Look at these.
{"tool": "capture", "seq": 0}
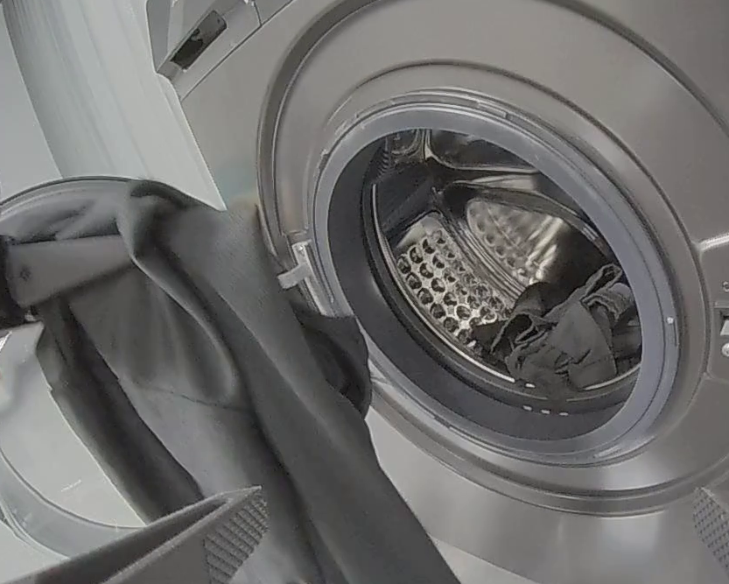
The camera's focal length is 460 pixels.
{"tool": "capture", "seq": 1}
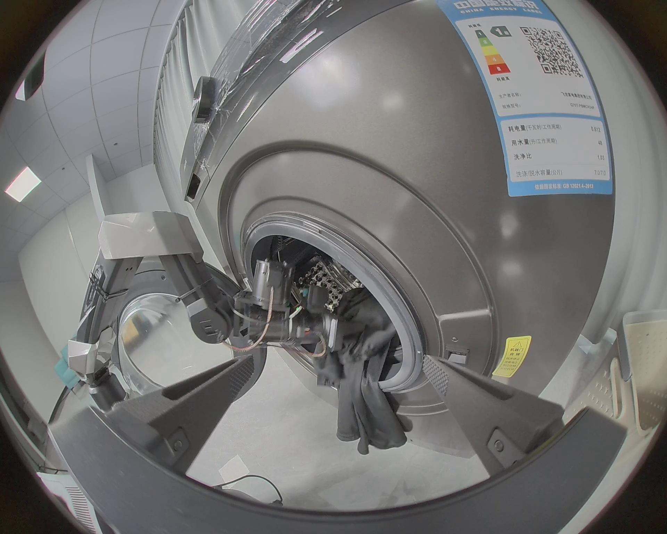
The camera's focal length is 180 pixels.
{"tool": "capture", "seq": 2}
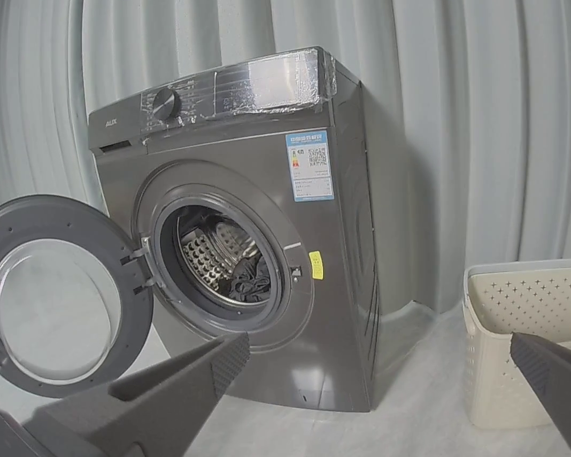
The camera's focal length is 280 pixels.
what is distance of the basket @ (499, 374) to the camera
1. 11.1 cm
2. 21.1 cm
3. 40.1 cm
3.
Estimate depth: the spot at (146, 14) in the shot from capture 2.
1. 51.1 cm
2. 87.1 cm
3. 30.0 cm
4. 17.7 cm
2.
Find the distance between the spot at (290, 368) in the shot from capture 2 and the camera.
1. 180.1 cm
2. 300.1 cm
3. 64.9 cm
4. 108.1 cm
3.
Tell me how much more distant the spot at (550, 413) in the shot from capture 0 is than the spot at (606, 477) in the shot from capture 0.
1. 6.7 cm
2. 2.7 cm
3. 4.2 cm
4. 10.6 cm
1.
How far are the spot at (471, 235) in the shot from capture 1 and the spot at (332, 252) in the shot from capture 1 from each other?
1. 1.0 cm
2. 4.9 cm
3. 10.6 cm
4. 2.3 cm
3.
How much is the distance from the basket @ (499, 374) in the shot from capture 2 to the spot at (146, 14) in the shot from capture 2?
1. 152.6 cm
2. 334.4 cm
1.
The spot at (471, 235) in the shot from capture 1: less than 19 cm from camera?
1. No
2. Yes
2.
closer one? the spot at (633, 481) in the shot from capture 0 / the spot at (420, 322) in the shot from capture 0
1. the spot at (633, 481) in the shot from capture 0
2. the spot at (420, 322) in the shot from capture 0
1.
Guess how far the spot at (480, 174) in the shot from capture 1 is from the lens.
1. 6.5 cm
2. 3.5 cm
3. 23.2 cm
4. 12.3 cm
1.
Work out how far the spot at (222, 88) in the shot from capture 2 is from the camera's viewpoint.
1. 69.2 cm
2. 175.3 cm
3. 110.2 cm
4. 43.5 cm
4.
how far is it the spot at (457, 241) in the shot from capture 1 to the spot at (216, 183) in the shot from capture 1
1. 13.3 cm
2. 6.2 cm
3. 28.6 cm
3.
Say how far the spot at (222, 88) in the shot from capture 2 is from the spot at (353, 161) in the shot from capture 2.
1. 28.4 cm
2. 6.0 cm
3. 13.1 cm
1.
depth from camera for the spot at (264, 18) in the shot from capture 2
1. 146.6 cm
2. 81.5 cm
2.
